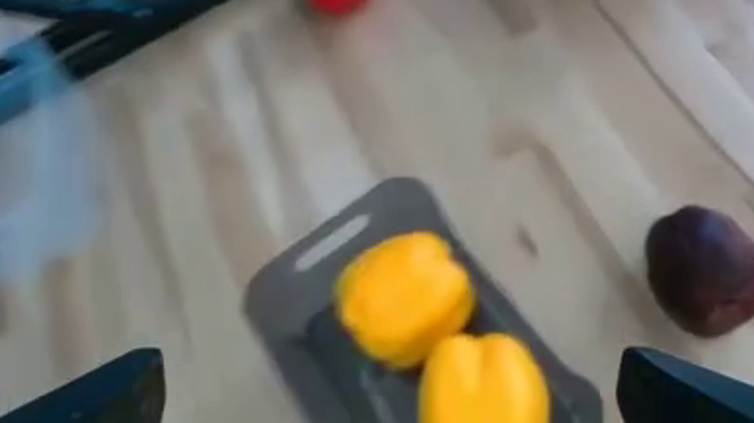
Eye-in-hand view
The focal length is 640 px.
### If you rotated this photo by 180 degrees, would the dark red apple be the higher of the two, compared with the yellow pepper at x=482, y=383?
No.

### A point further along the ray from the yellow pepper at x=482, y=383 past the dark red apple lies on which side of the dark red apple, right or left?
Right.

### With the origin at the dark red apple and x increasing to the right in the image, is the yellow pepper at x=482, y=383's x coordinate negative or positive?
Negative.

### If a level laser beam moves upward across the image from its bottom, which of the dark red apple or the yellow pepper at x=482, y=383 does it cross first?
The yellow pepper.

